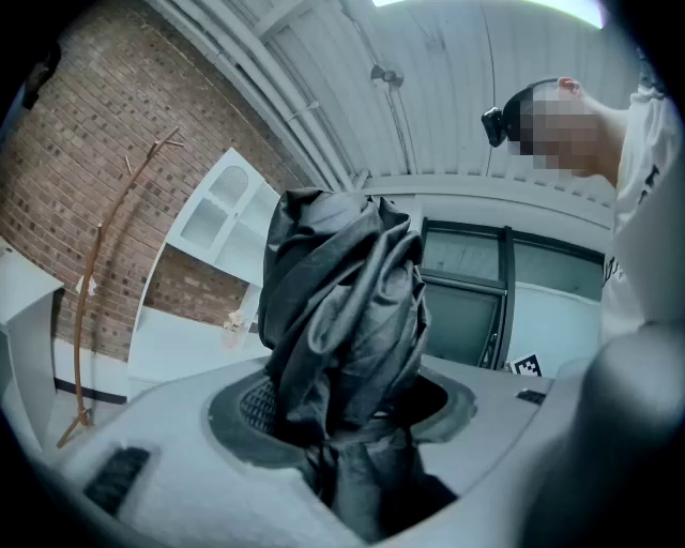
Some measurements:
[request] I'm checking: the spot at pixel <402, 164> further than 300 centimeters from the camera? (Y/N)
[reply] N
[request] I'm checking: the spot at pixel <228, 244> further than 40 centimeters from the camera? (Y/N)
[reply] Y
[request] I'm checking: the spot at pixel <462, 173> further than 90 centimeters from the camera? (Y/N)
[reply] Y
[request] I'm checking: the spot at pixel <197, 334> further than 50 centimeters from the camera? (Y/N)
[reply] Y
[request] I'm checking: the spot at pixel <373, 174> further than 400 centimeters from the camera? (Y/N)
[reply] N
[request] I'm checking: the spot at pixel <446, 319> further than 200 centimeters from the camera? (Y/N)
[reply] N
